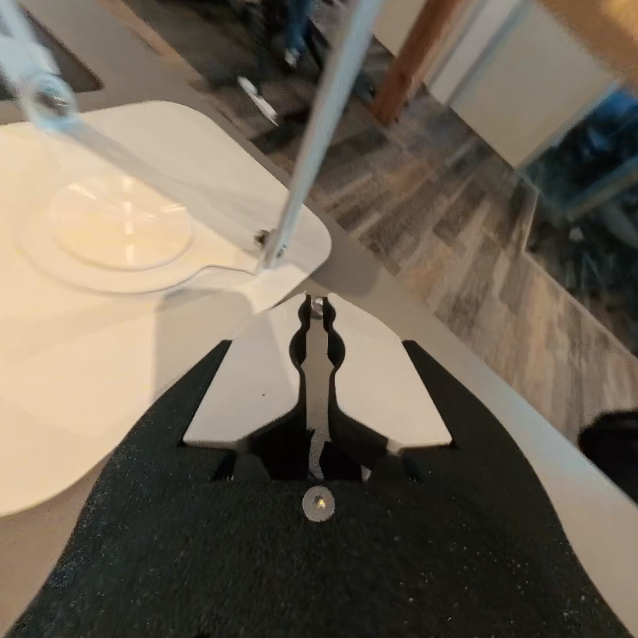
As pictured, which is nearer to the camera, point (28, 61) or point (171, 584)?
point (171, 584)

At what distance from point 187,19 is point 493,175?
247.8 cm

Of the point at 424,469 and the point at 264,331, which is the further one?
the point at 264,331

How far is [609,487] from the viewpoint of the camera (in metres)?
0.221

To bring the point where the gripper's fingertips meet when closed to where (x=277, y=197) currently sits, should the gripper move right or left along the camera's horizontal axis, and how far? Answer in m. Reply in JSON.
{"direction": "left", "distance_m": 0.031}

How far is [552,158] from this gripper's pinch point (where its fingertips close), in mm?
4438

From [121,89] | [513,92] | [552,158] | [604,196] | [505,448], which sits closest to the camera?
[505,448]

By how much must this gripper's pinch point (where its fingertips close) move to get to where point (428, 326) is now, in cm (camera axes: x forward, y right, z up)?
(7.5, 8.9, -1.7)

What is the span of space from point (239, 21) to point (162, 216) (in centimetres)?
242.7

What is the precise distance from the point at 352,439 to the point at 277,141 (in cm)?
158.1

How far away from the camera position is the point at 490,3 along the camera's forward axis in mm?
2090

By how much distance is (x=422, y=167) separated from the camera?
6.111 feet

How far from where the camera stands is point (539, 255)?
2.037m

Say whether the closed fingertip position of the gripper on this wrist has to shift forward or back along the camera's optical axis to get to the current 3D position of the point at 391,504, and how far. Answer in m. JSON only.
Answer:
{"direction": "back", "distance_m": 0.094}

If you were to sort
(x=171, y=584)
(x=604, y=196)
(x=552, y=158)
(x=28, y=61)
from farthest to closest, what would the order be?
(x=552, y=158), (x=604, y=196), (x=28, y=61), (x=171, y=584)

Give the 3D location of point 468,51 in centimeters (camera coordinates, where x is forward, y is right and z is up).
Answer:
(230.6, 129.0, 230.9)

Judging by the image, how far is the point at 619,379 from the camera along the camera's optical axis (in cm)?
173.0

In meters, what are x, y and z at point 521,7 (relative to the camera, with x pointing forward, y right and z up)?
(2.054, 1.552, 2.391)

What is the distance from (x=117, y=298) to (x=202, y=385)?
0.292ft

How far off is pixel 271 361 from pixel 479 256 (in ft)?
6.320

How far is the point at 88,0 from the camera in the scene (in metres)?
0.218

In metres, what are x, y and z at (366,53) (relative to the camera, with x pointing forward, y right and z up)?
(2.390, 0.426, 2.372)

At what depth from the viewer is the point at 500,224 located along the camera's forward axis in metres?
1.992

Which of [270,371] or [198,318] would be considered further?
[198,318]

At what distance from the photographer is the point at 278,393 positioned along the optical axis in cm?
7.4

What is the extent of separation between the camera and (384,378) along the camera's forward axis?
7.9cm

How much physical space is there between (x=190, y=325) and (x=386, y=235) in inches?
53.99
